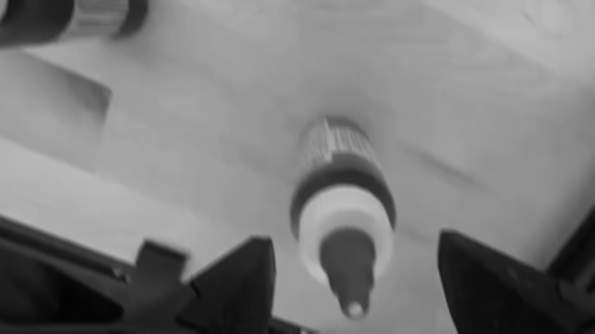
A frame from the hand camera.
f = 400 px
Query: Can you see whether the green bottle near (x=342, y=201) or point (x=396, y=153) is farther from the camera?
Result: point (x=396, y=153)
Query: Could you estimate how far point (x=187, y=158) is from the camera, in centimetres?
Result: 20.4 centimetres
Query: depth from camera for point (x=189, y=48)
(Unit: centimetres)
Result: 18.5 centimetres
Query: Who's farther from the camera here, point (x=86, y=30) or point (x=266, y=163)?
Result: point (x=266, y=163)
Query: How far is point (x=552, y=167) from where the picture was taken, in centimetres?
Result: 19.6 centimetres
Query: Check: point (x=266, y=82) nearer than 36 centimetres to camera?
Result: yes
